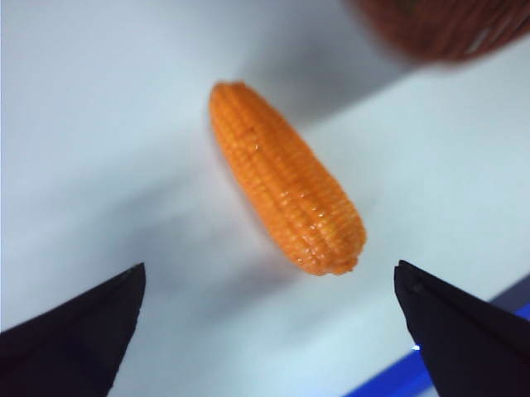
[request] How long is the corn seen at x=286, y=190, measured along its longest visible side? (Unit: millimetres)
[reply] 134 millimeters
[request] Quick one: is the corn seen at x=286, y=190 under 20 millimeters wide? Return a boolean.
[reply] false
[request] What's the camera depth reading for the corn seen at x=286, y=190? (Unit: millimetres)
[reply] 199 millimeters
